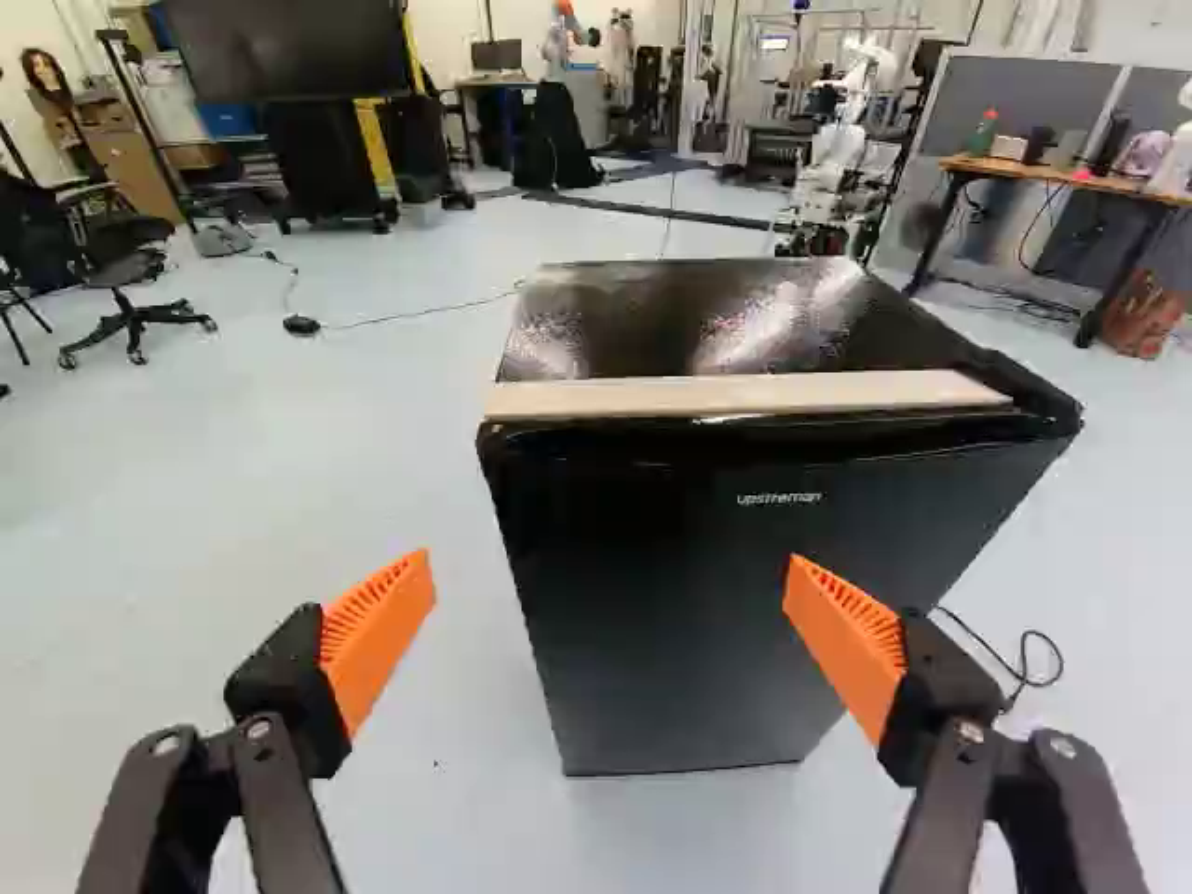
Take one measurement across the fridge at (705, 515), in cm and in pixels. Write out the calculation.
Actual size ≈ 46.6 cm
Edges: (498, 522), (1018, 505)
Size in pixels = √((1018 − 498)² + (522 − 505)²) = 520 px
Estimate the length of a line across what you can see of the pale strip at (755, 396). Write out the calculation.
Actual size ≈ 43.1 cm
Edges: (484, 404), (993, 390)
Size in pixels = √((993 − 484)² + (404 − 390)²) = 509 px
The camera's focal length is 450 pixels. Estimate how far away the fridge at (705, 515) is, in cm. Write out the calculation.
Distance = focal length × actual size ÷ size in pixels = 450 × 46.6 ÷ 520 = 40.3 cm
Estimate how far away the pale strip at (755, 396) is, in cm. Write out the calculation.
Distance = focal length × actual size ÷ size in pixels = 450 × 43.1 ÷ 509 = 38.1 cm
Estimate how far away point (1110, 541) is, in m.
1.29
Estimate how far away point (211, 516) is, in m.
1.30
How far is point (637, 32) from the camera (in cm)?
631.9
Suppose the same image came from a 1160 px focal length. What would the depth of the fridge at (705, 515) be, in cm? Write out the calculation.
Distance = focal length × actual size ÷ size in pixels = 1160 × 46.6 ÷ 520 = 104.0 cm
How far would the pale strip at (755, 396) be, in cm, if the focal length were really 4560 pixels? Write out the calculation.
Distance = focal length × actual size ÷ size in pixels = 4560 × 43.1 ÷ 509 = 386.1 cm
